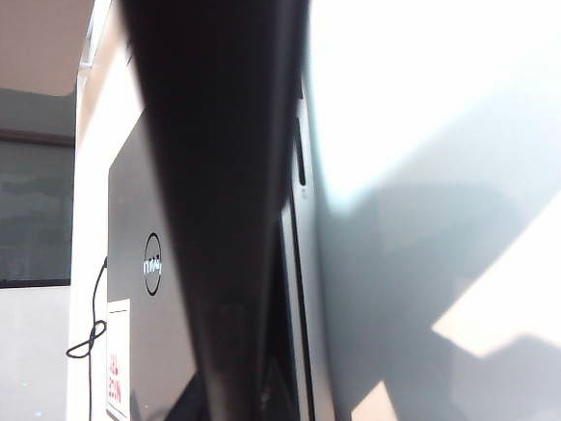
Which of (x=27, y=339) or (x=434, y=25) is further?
(x=27, y=339)

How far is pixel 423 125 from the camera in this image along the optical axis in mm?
119

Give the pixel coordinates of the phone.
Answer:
[221, 171]

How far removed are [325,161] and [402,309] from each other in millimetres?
57

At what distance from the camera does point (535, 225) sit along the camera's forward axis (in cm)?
9.2

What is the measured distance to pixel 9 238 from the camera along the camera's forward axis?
2.904m

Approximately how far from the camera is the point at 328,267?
15.2cm

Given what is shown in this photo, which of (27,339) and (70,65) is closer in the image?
(70,65)

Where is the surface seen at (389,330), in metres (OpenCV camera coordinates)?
(0.031, 0.034, 0.125)

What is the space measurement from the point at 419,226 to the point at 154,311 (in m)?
0.188

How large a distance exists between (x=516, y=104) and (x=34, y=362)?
291.5 cm

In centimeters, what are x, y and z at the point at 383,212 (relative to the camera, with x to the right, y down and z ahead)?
(3.1, 0.1, 13.1)

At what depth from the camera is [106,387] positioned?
1.274ft

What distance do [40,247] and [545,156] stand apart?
3340 mm

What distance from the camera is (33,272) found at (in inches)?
113.27

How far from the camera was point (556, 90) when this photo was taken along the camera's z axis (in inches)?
3.51

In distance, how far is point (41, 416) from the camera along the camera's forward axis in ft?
7.830

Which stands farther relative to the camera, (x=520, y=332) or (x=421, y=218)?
(x=421, y=218)
